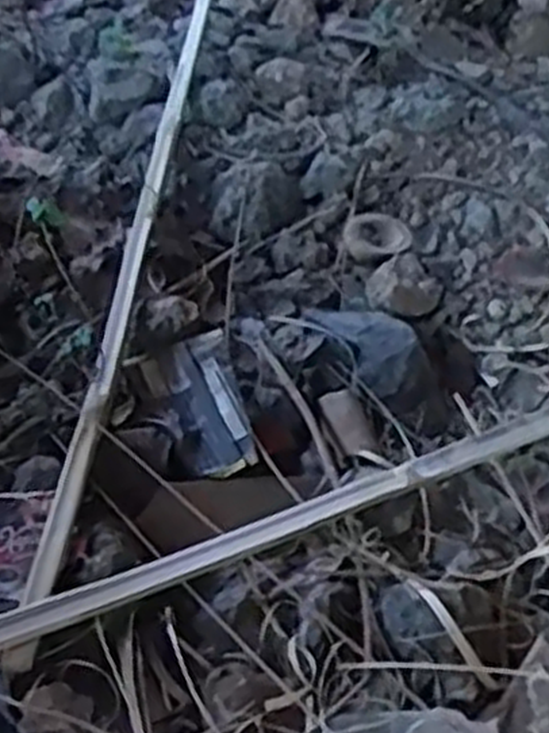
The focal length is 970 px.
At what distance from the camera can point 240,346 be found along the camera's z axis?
917 mm

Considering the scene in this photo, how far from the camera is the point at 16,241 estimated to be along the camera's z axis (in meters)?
0.925

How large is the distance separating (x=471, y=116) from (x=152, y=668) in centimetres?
76.3

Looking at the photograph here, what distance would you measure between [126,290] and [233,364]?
0.120 meters

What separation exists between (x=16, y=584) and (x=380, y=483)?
30.5cm

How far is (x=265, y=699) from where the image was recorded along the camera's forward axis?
0.687 m

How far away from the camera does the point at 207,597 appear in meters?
0.759

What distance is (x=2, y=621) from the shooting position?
2.168 ft

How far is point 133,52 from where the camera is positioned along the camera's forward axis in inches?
45.62

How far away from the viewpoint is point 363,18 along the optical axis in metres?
1.278

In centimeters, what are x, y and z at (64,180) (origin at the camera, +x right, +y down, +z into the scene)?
(-22.2, -19.5, 103.0)

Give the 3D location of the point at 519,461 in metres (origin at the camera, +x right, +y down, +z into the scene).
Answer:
(0.223, 0.089, 0.900)

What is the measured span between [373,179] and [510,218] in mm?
153

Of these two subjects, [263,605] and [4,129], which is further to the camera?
[4,129]

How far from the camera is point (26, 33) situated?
1183mm

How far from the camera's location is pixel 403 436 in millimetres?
892

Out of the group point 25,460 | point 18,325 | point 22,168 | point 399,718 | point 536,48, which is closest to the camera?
point 399,718

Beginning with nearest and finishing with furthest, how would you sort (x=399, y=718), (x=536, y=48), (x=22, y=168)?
(x=399, y=718) → (x=22, y=168) → (x=536, y=48)

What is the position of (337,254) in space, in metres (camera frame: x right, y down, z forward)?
(0.063, -0.112, 1.013)

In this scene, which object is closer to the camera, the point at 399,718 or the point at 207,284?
the point at 399,718

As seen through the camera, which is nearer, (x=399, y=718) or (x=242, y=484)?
(x=399, y=718)

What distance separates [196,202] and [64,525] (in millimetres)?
409

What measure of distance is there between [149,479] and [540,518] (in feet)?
1.143
